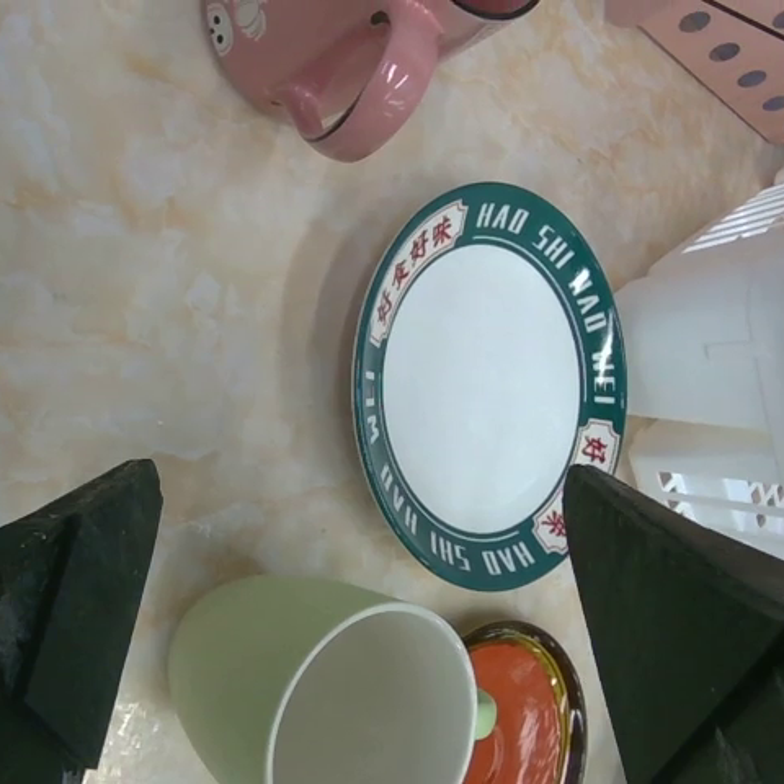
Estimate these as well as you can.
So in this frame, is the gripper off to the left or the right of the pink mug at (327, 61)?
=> right
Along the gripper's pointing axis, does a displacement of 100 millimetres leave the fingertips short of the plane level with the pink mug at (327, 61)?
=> Yes
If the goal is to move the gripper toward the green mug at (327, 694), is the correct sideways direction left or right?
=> left
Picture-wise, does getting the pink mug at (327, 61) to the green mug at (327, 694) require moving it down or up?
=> down
